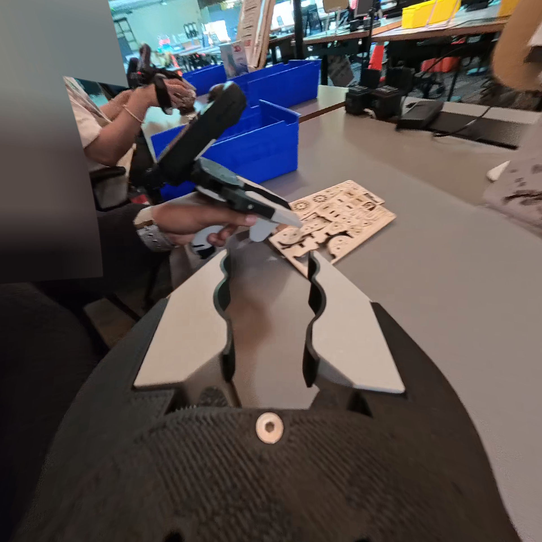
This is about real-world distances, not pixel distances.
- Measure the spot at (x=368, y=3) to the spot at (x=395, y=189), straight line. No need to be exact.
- roughly 384 centimetres
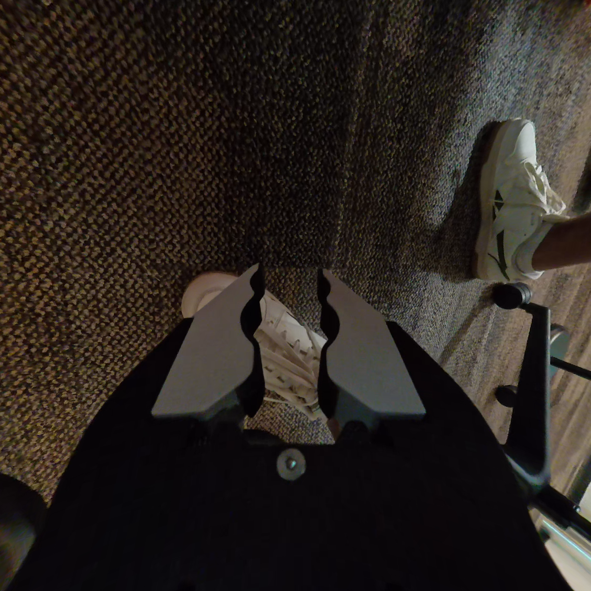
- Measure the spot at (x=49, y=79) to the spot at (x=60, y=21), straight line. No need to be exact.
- roughly 4 centimetres
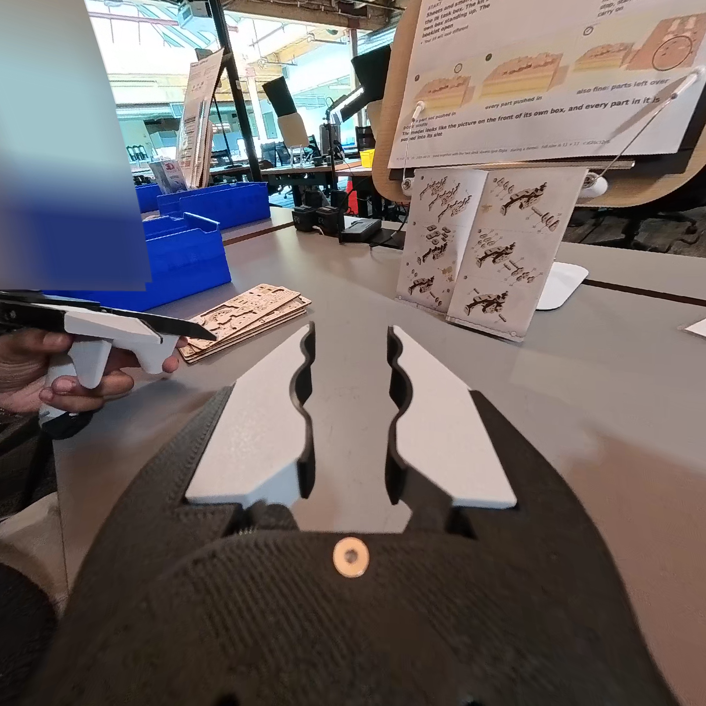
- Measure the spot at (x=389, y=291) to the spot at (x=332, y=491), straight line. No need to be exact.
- roughly 32 centimetres
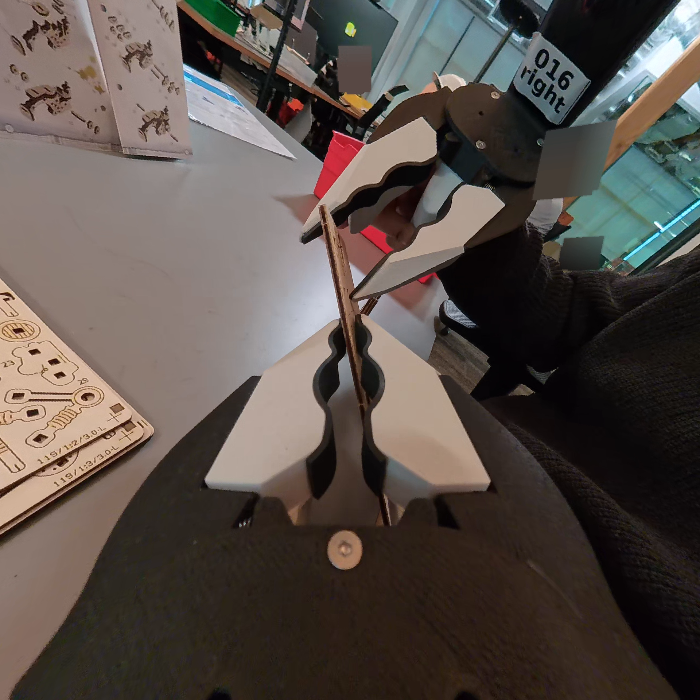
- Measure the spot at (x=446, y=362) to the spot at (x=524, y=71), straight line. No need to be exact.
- roughly 201 centimetres
